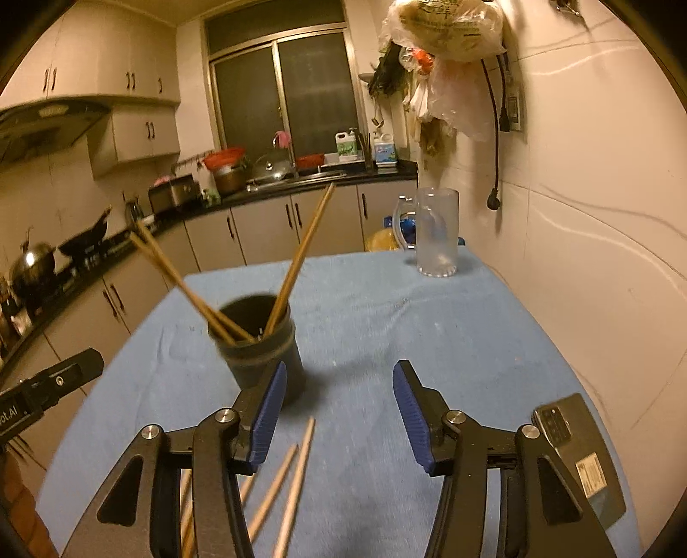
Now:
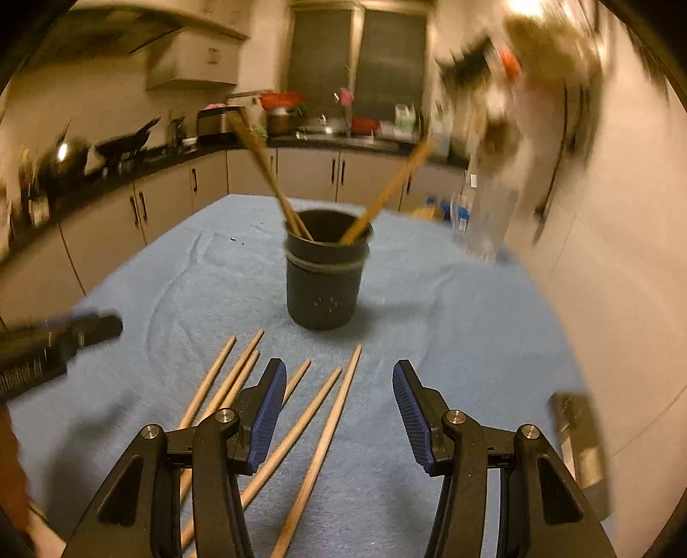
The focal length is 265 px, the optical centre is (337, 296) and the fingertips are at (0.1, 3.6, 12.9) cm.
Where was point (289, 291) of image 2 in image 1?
[238, 383]
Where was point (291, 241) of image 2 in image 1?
[222, 346]
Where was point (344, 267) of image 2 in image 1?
[276, 352]
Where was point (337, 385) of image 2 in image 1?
[295, 461]
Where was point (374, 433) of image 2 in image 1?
[338, 500]
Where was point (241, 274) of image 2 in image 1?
[204, 365]
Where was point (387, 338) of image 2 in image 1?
[340, 402]
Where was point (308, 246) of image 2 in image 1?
[235, 350]
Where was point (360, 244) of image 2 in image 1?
[285, 325]
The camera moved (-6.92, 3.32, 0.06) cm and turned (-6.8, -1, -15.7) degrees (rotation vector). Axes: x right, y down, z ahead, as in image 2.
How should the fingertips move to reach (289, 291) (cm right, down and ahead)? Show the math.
Match in image 1: (238, 383)
Lens distortion: too large to triangulate
Depth by eye ≈ 26.0 cm
Right of the camera = (x - centre x) · depth / focal length = (289 - 337) · 26.0 / 265 = -4.7 cm
Down from the camera = (y - centre y) · depth / focal length = (291 - 296) · 26.0 / 265 = -0.5 cm
Offset = (right, down, depth) - fingertips = (-4.7, -0.5, 26.0) - (0.1, 3.6, 12.9) = (-4.8, -4.1, 13.1) cm
Would the fingertips close on that exact spot? no
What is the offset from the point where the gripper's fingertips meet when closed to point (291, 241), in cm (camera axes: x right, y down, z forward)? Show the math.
Match in image 1: (222, 346)
Lens distortion: too large to triangulate
Depth by eye ≈ 22.0 cm
Right of the camera ≈ -3.9 cm
Down from the camera ≈ -4.7 cm
Offset = (right, down, depth) - fingertips = (-3.9, -4.7, 22.0) - (0.1, 3.6, 12.9) = (-4.0, -8.3, 9.1) cm
Would the fingertips close on that exact spot? no
